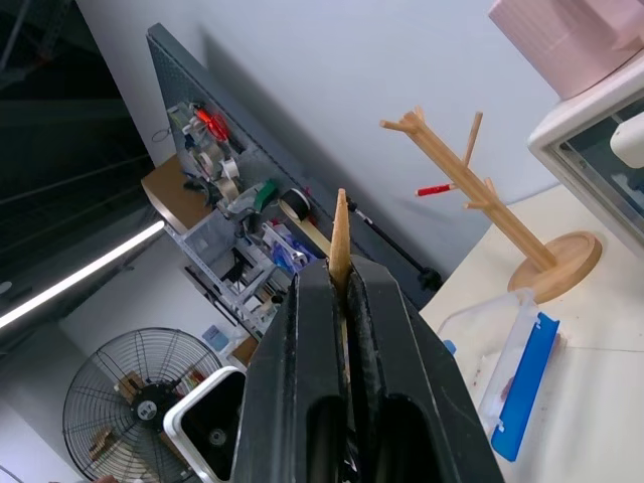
Depth estimate for the point at (548, 69), please.
=> 34.4 cm
What's the 3D distance the point at (376, 321) to the point at (537, 139)?
=> 34.0 cm
how far away is the point at (490, 418) from the point at (216, 101)
=> 111.2 cm
checking depth order, the point at (537, 139) or the point at (216, 101) nearer the camera?
=> the point at (537, 139)
Compute the depth of the point at (376, 321) in camera coordinates.
=> 6.9 cm
What's the distance to the point at (598, 141) from the camera position?
=> 31.0 cm
Does the point at (449, 285) lie beyond 110 cm of the camera? (yes/no)
=> no
